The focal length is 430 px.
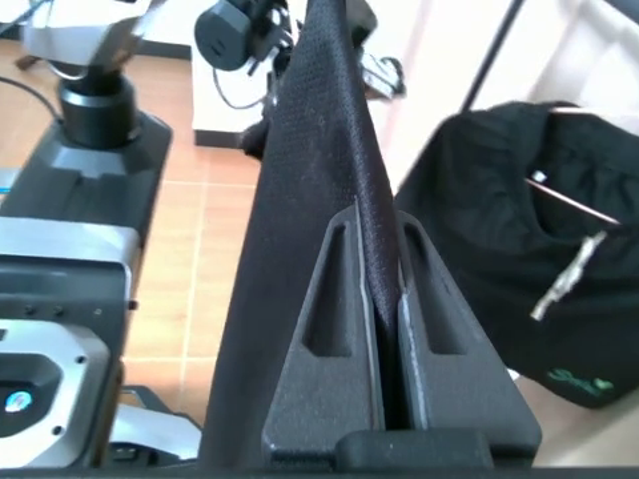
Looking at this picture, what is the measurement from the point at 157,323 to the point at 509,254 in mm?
1161

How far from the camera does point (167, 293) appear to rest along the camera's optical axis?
1483 millimetres

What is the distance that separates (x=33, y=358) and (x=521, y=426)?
1.404ft

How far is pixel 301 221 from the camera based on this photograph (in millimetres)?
157

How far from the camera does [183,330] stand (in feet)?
4.60

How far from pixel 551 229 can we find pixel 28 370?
1.966ft

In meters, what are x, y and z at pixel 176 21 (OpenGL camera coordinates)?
(-0.753, 1.151, -2.287)

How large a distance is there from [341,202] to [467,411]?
0.252ft

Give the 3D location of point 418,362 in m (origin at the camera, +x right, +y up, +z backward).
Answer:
(0.019, -0.024, -0.081)

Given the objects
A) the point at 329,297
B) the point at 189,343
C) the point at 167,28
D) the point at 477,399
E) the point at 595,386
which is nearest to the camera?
the point at 477,399

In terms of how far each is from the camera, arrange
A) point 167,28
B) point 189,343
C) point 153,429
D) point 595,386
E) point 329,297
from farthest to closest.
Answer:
1. point 167,28
2. point 189,343
3. point 153,429
4. point 595,386
5. point 329,297

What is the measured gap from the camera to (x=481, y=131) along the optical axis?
0.53 metres

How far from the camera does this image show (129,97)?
524 mm

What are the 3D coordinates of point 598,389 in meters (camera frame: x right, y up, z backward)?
(0.453, -0.243, -0.665)

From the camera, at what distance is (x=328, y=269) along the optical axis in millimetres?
106

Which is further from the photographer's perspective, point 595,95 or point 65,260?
point 595,95

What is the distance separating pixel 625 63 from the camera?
0.62 meters

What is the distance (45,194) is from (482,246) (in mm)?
548

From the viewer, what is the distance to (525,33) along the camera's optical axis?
2.597 ft

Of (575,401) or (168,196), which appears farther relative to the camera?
(168,196)

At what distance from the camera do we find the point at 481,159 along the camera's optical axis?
53.8 cm

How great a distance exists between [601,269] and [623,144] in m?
0.17

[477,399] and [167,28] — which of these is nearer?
[477,399]
